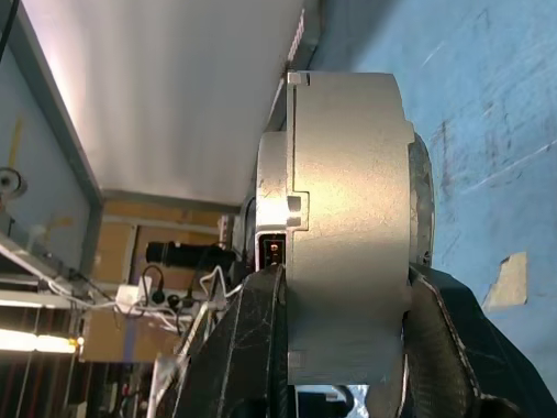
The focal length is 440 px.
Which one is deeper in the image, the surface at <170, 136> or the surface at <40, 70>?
the surface at <170, 136>
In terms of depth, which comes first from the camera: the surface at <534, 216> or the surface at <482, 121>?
the surface at <534, 216>
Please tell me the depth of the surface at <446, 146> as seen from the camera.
around 27.4 centimeters
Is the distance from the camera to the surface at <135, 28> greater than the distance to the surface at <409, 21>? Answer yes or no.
yes
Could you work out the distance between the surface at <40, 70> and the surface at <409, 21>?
around 58.4 centimeters
